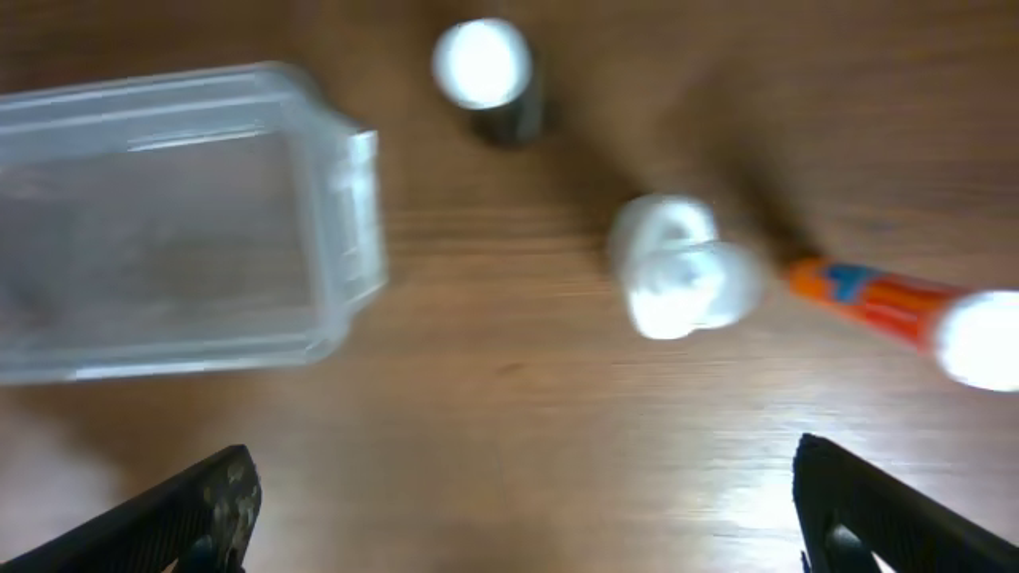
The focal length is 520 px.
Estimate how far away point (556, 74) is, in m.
0.298
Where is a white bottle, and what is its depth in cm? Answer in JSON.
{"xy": [688, 276], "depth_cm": 17.2}
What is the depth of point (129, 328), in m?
0.357
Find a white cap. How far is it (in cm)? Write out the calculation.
Pixel: (975, 341)
Edge pixels: (975, 295), (975, 385)
Apparent size = 385 - 295 = 90 px
Physical size ≈ 3.1 cm
Distance from the camera = focal length × physical size / apparent size = 520 × 3.1 / 90 = 17.9 cm
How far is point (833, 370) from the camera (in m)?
0.309
